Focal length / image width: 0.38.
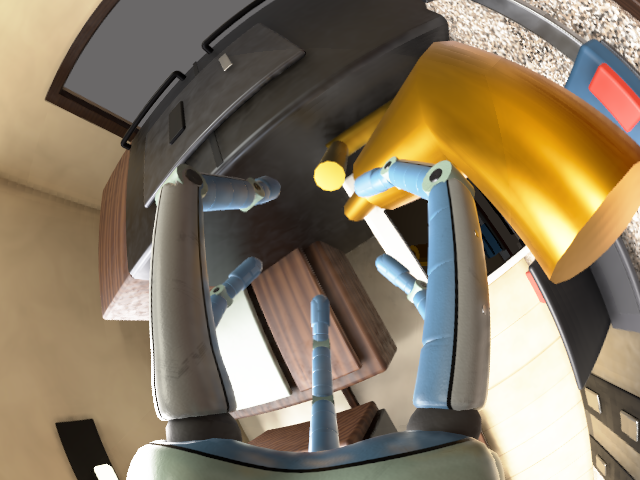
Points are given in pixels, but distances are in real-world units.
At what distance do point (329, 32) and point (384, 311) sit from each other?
1257 millimetres

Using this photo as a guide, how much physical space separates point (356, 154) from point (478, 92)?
56.1 cm

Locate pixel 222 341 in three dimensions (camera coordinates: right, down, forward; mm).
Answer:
(-469, 488, 1039)

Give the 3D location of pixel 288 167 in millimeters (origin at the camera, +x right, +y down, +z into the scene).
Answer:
(-74, -170, 552)

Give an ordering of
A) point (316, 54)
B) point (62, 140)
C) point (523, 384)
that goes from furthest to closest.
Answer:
point (62, 140), point (523, 384), point (316, 54)

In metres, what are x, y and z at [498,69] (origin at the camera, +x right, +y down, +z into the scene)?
(0.091, -0.087, 0.078)

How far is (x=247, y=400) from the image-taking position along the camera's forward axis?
3.025 ft

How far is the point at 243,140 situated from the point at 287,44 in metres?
0.269

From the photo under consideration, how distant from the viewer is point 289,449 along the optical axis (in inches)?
25.49

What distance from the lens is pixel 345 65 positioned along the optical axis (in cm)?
38.5

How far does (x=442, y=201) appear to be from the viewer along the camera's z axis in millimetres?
62

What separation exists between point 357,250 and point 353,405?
924 mm

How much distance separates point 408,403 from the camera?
1.085m

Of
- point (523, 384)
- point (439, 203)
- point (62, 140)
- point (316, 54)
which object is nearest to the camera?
point (439, 203)

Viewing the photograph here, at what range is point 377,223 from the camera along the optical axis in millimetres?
591

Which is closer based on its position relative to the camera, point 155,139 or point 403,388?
point 155,139

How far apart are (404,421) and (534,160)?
1514 mm

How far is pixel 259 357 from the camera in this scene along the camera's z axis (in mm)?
939

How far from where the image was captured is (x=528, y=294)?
0.645m

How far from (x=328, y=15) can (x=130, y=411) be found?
80.01 inches

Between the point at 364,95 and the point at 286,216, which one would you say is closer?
the point at 364,95

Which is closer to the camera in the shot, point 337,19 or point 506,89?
point 506,89

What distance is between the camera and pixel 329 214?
84.9 cm
